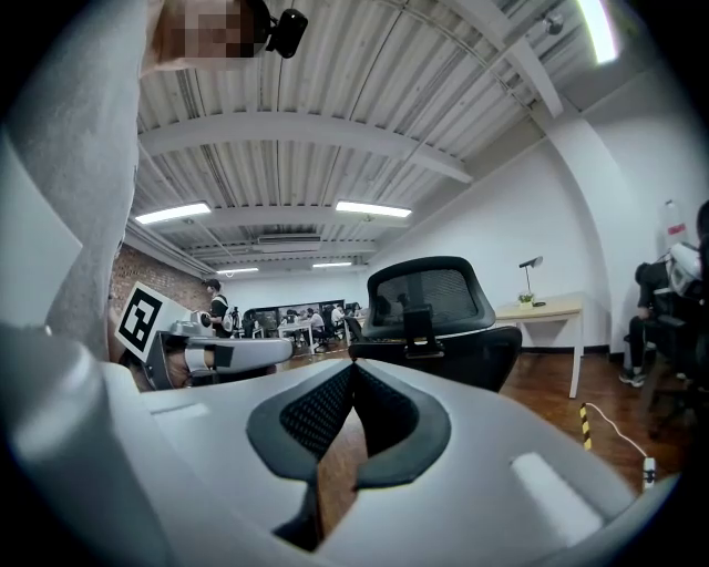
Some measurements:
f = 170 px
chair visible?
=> yes
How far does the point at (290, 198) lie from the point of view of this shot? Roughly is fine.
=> roughly 2.6 m
